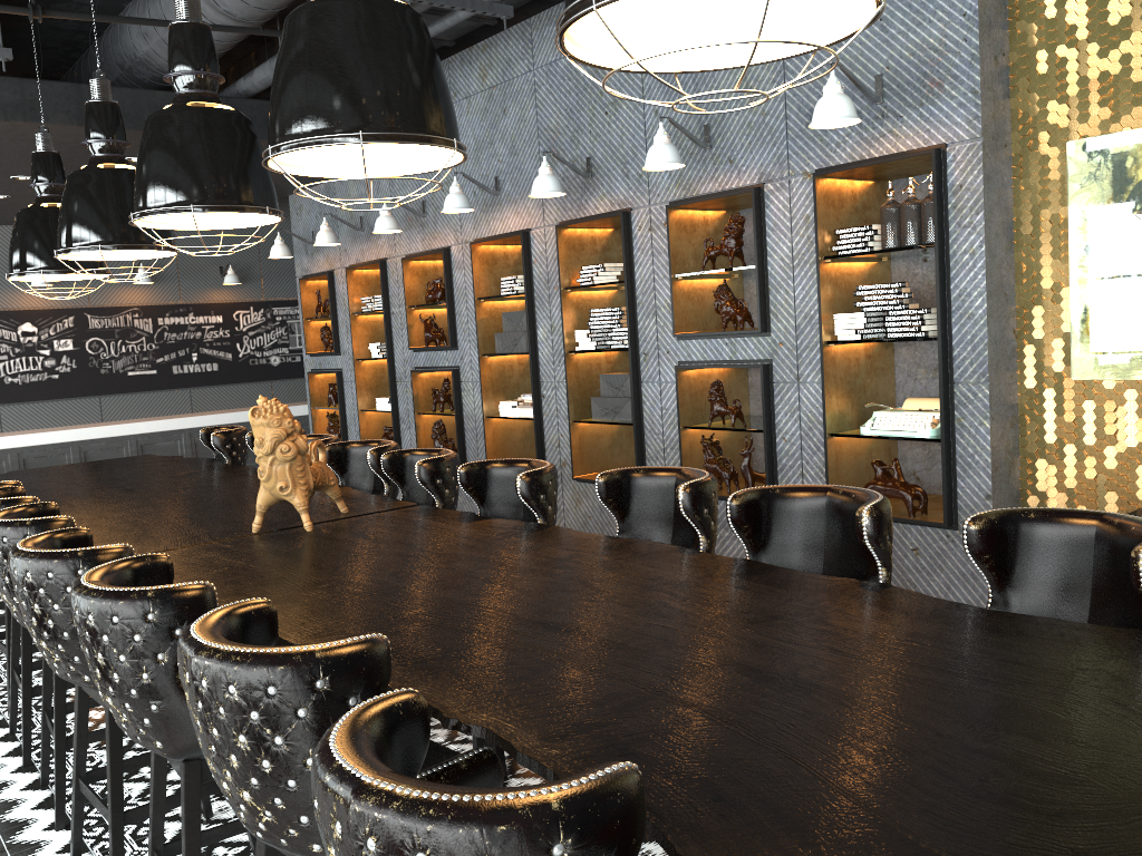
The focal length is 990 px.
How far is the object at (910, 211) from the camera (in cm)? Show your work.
Opposite edges: (911, 176), (911, 247)
Actual size ≈ 34.8 cm
Apparent size = 247 − 176 = 71 px
Distance = focal length × actual size ÷ apparent size = 990 × 34.8 ÷ 71 = 485.2 cm
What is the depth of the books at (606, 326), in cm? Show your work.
Opposite edges: (589, 325), (627, 326)
Actual size ≈ 26.6 cm
Apparent size = √((627 − 589)² + (326 − 325)²) = 38 px
Distance = focal length × actual size ÷ apparent size = 990 × 26.6 ÷ 38 = 693.0 cm
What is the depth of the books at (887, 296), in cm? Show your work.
Opposite edges: (861, 298), (912, 295)
Actual size ≈ 26.4 cm
Apparent size = √((912 − 861)² + (298 − 295)²) = 51 px
Distance = focal length × actual size ÷ apparent size = 990 × 26.4 ÷ 51 = 512.5 cm
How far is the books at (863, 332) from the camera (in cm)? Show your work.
Opposite edges: (835, 333), (886, 330)
Actual size ≈ 26.7 cm
Apparent size = √((886 − 835)² + (333 − 330)²) = 51 px
Distance = focal length × actual size ÷ apparent size = 990 × 26.7 ÷ 51 = 518.3 cm
